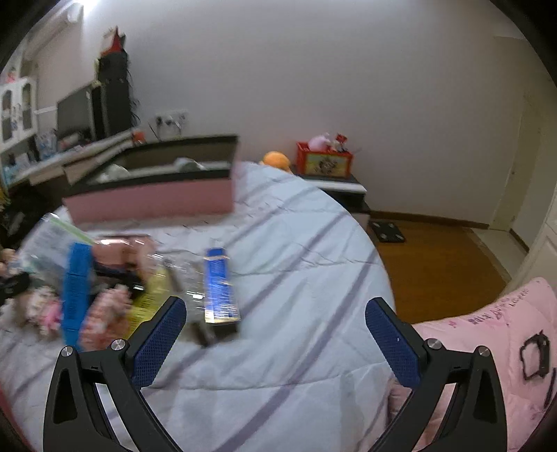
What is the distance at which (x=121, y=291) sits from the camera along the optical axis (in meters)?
0.112

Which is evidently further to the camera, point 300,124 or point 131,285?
point 300,124

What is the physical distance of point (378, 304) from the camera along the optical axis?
95 millimetres

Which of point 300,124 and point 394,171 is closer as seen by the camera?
point 300,124

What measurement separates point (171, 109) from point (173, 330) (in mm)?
1514

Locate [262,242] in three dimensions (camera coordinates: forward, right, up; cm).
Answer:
(21.6, -1.2, -0.4)

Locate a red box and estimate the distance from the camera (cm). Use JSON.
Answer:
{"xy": [323, 161], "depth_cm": 120.0}

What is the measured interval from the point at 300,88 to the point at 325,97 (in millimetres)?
171

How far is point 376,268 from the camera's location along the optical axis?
0.631ft

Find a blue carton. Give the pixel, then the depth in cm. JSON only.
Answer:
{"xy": [219, 285], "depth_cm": 15.4}

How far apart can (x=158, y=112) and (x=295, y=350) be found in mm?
1575

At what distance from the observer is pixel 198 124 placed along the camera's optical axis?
121.2 cm

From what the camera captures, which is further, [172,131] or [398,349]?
[172,131]

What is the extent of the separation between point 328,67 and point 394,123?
2.073 feet

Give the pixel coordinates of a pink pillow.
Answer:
(487, 320)

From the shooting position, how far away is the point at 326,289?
0.169m

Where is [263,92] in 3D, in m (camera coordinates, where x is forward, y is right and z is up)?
(1.116, -0.069, 0.913)

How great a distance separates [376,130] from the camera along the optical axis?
126.9 cm

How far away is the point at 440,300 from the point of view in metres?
0.985

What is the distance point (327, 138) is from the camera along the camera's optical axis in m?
1.199
